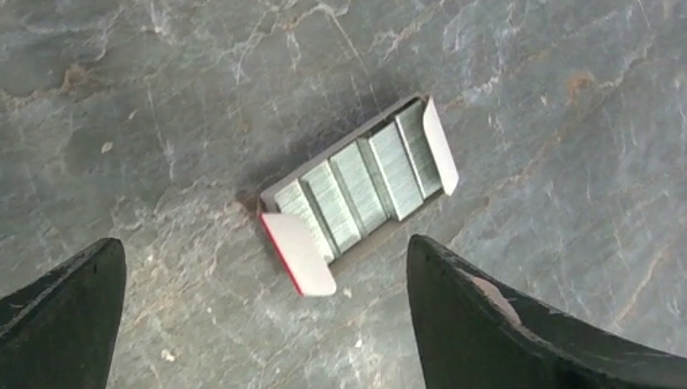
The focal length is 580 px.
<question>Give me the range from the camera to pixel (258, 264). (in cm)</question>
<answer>roughly 20.5 centimetres</answer>
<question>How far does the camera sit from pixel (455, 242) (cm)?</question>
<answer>roughly 25.8 centimetres</answer>
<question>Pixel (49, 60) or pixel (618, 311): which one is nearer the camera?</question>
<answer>pixel (49, 60)</answer>
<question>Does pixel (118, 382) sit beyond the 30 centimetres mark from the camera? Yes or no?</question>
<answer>no</answer>
